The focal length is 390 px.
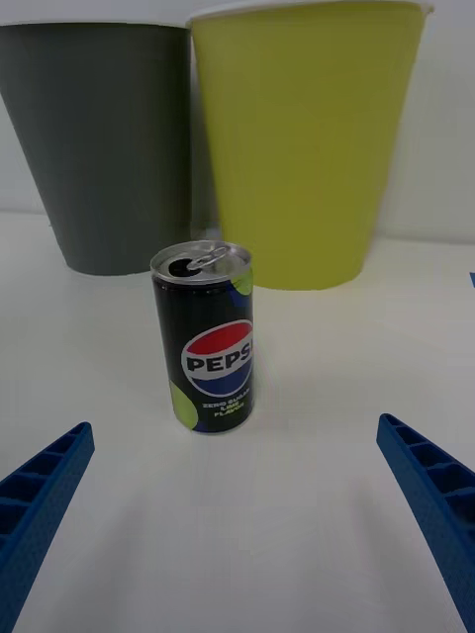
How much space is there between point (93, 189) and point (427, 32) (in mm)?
372

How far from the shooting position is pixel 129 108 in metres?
0.340

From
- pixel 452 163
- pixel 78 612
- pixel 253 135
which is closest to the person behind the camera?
pixel 78 612

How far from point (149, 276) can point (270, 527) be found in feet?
1.007

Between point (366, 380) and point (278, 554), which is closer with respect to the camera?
point (278, 554)

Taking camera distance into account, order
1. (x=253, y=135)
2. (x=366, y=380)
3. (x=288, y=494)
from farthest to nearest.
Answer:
1. (x=253, y=135)
2. (x=366, y=380)
3. (x=288, y=494)

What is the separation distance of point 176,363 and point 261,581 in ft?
0.349

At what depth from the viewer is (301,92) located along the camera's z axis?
28.3cm

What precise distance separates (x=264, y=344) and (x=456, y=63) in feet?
1.182

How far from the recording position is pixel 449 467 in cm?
11.0

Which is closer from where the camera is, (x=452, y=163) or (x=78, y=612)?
(x=78, y=612)

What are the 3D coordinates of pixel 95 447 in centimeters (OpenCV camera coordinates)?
(-8.0, 7.4, 22.4)

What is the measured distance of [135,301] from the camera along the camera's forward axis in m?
0.378

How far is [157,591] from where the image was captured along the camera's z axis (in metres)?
0.158

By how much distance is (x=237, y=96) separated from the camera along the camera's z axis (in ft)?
0.987

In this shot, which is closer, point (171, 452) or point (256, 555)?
point (256, 555)

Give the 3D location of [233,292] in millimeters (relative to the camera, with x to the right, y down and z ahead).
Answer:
(0, -13, 186)

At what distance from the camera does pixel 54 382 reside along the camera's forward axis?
10.87 inches

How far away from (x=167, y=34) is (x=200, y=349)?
11.61 inches

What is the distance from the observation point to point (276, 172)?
32.4 cm

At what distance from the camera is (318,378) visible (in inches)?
10.76

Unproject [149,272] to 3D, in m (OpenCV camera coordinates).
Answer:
(-0.093, -0.053, 0.436)

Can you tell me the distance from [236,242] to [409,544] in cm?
29.2
